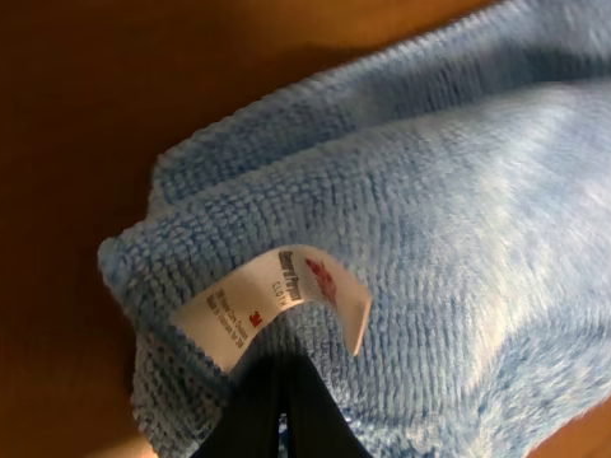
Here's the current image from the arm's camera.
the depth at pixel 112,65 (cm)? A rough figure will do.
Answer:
7 centimetres
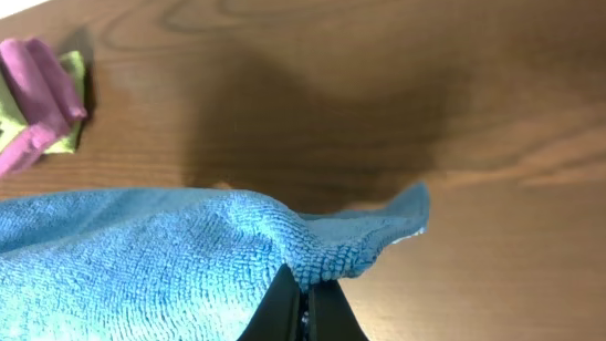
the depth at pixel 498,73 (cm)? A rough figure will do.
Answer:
31 centimetres
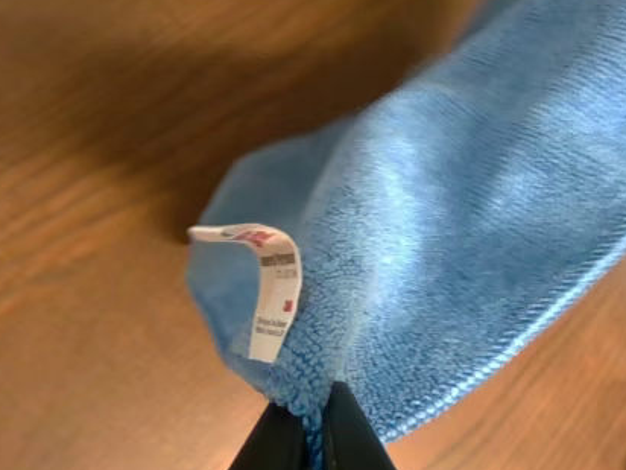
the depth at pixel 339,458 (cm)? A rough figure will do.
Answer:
6 centimetres
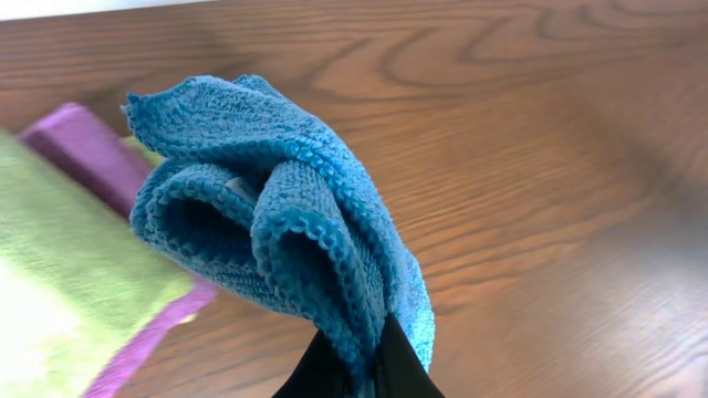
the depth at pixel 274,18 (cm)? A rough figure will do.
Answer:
35 centimetres
